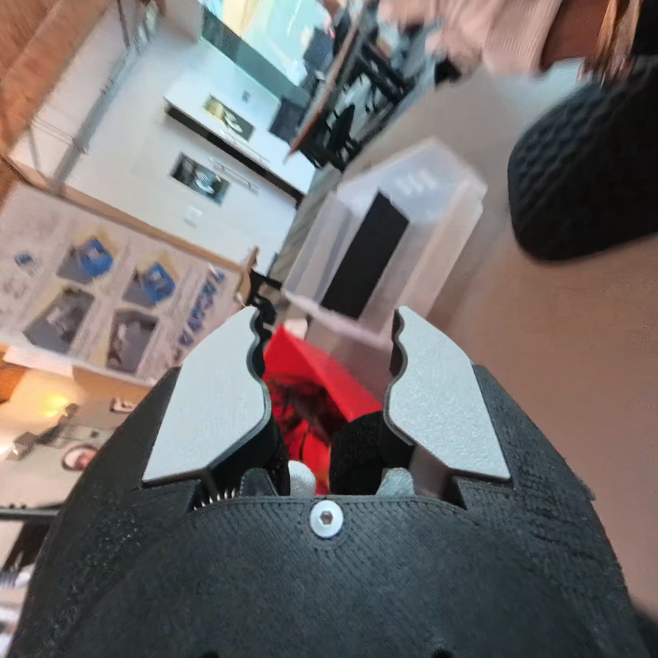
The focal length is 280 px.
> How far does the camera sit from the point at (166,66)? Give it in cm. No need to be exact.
Around 415 cm
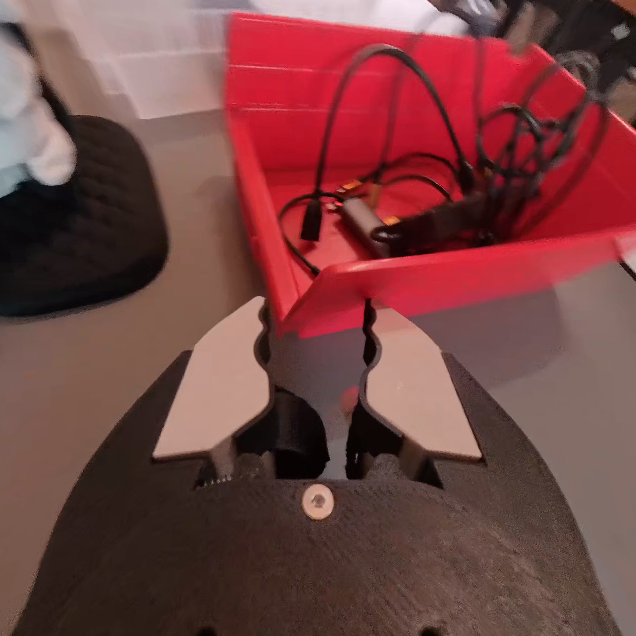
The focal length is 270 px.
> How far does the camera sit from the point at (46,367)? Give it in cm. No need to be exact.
Around 16 cm
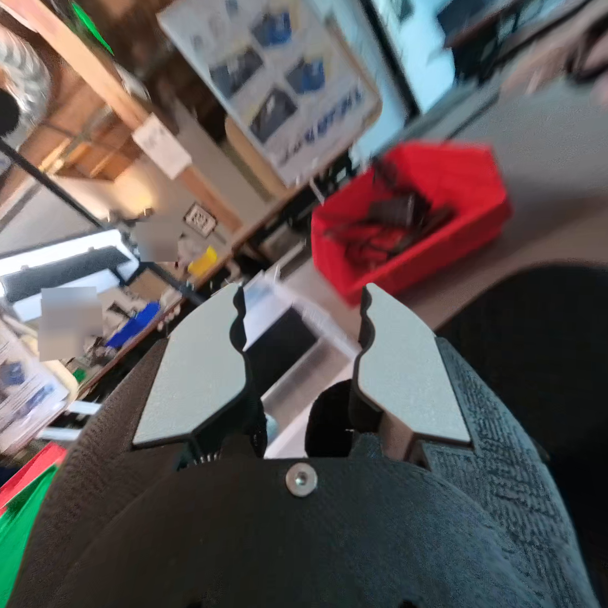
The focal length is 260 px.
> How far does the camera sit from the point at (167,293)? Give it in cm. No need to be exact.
Around 203 cm
